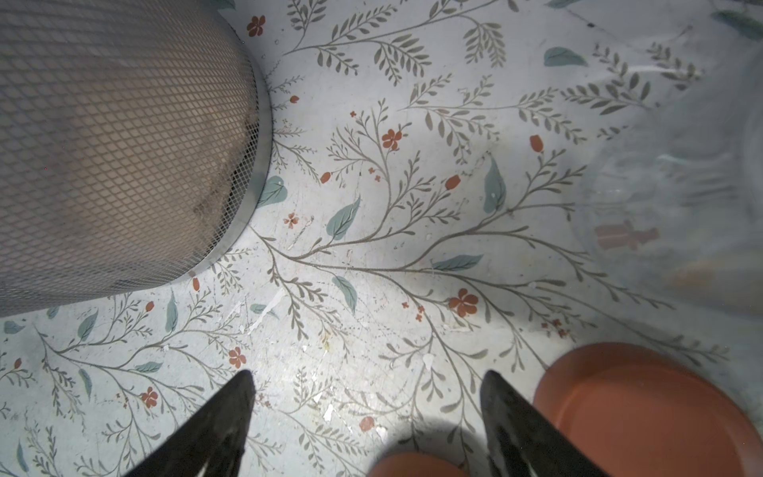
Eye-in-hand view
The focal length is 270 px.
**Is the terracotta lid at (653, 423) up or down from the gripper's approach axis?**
Down.

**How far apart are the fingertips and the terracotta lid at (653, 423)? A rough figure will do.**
13 centimeters.

